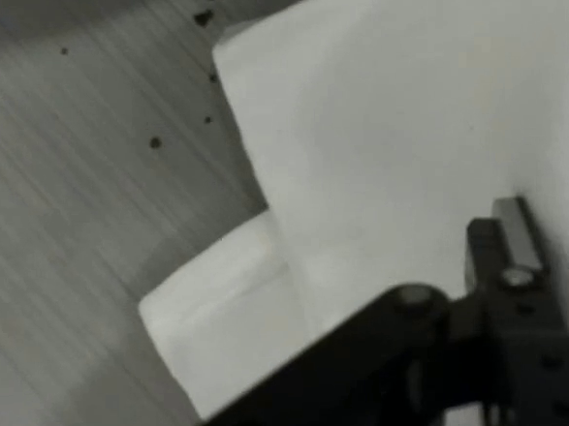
(1) How far is pixel (x=47, y=136) from where the picture was taken? Roughly is fine.
Solution: 24 centimetres
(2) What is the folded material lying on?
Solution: A grey, streaked surface.
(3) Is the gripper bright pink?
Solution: No, it's black.
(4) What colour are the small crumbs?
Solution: Dark brown or black.
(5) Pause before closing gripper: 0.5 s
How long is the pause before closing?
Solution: 0.5 s
